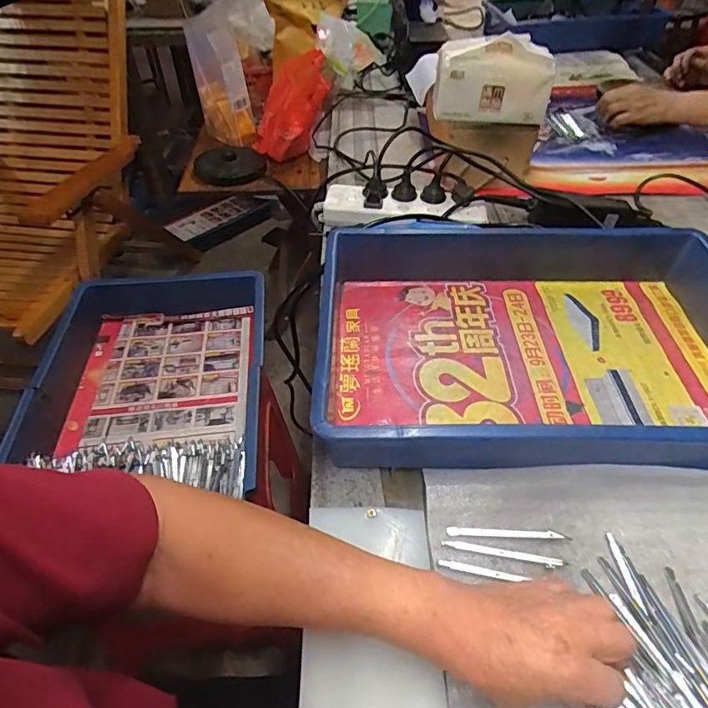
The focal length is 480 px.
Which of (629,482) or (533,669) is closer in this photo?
(533,669)

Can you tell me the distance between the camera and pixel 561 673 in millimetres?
264

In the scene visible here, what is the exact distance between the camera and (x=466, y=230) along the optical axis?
1.811 ft

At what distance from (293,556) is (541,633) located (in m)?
0.151

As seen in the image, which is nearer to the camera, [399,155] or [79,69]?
[399,155]

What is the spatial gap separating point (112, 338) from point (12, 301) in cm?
40.4

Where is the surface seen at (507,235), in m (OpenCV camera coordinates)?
(0.175, -0.135, 0.549)

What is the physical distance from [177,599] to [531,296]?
1.546ft

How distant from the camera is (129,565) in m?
0.257

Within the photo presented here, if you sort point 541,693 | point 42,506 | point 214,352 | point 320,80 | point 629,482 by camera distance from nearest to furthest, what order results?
point 42,506 < point 541,693 < point 629,482 < point 214,352 < point 320,80

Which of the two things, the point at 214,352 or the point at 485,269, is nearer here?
the point at 485,269

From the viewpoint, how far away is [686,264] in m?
0.541

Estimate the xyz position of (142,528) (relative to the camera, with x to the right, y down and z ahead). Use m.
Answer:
(-0.117, 0.097, 0.266)

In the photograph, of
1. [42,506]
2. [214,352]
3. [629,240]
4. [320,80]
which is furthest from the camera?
[320,80]

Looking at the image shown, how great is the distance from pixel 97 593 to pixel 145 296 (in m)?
0.577

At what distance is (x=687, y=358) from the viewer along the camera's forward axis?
498mm

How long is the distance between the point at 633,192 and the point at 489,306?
0.358m

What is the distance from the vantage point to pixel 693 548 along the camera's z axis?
1.235 ft

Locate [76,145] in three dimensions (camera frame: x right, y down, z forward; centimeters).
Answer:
(-64.8, -48.6, 112.1)

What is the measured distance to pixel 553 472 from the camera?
408mm

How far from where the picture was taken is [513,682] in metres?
0.268

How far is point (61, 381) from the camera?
2.373 feet

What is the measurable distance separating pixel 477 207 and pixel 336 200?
192mm
